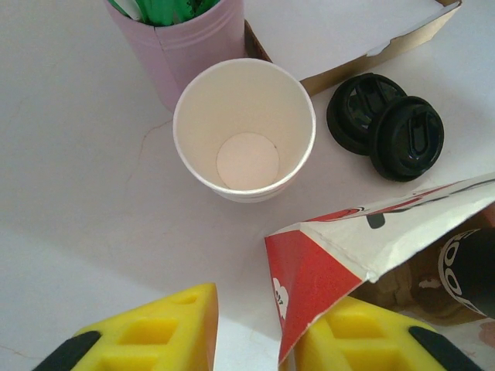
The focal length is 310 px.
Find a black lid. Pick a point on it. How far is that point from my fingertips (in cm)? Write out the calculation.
Where the fingertips would meet: at (253, 298), depth ~ 9.4 cm
Black lid: at (360, 100), depth ~ 31.9 cm
Forward = object depth - fingertip depth = 31.9 - 9.4 = 22.5 cm
Right of the fingertips ~ 11.6 cm
Down from the fingertips ~ -12.4 cm
Total distance = sqrt(forward**2 + right**2 + down**2) = sqrt(22.5**2 + 11.6**2 + (-12.4)**2) = 28.2 cm
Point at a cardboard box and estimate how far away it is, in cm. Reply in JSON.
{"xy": [416, 35], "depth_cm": 32.8}
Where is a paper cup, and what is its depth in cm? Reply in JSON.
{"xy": [244, 121], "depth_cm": 26.9}
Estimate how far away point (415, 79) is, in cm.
35.8
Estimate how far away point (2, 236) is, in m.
0.321
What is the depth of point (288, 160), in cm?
25.2
